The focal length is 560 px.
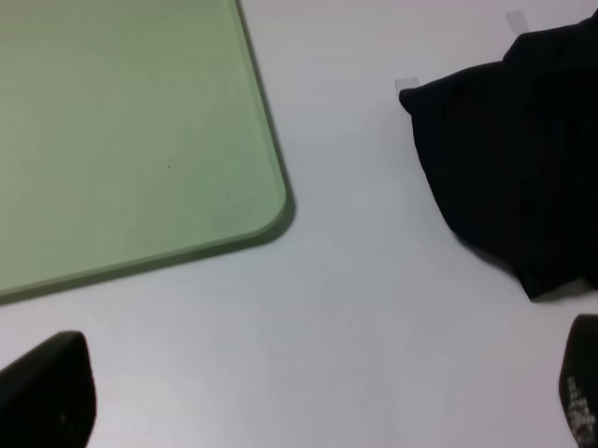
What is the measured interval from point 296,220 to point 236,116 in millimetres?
104

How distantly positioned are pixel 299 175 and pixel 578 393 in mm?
326

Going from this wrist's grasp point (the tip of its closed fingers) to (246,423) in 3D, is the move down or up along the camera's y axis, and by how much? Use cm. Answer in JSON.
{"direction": "down", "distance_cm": 8.8}

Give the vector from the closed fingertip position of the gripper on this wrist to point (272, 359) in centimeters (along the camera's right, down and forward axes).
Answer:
(-2.4, 5.5, 24.1)

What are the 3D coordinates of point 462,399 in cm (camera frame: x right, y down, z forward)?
(9.7, 10.5, 34.9)

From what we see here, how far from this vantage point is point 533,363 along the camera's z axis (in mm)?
357

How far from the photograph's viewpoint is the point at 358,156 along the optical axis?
16.95 inches

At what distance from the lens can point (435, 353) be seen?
0.364 meters

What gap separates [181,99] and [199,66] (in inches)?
1.43

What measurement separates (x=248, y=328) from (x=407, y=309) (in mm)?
107

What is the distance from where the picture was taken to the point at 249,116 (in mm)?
446

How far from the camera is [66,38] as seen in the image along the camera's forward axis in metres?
0.492

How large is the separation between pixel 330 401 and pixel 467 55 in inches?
11.49

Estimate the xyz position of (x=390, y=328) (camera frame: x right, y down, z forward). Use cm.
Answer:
(5.7, 6.6, 37.3)

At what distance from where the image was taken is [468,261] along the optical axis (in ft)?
1.282

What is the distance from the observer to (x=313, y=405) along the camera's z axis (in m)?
0.349

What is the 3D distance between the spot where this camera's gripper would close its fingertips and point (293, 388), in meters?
0.242

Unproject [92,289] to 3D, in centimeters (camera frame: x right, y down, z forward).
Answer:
(-14.6, 4.3, 39.3)

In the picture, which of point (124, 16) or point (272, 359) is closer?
point (272, 359)

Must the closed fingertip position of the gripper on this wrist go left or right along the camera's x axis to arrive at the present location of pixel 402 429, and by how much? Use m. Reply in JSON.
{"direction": "right", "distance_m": 0.055}

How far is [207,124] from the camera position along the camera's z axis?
1.457ft

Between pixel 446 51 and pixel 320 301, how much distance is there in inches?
9.13

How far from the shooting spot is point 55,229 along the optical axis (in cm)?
40.5
